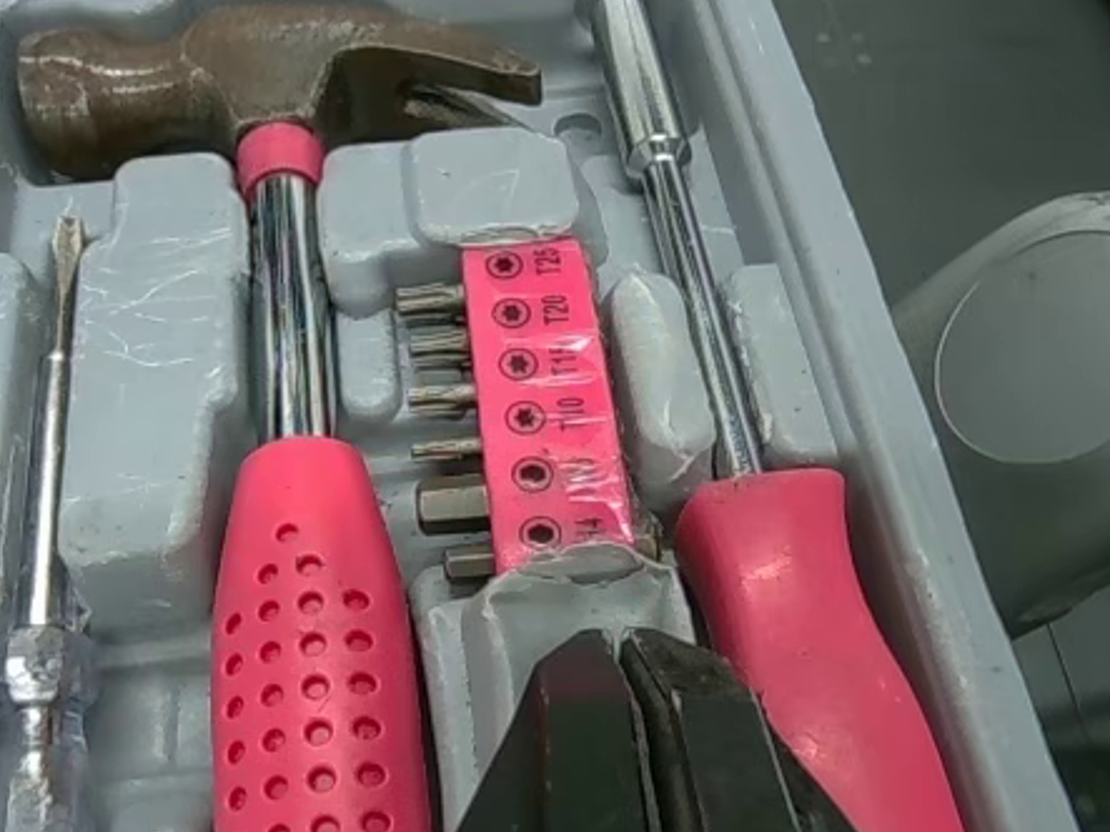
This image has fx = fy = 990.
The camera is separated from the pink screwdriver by 100mm.
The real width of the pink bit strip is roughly 16mm.
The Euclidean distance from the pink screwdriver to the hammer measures 53mm.
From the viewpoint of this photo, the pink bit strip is 116mm away.
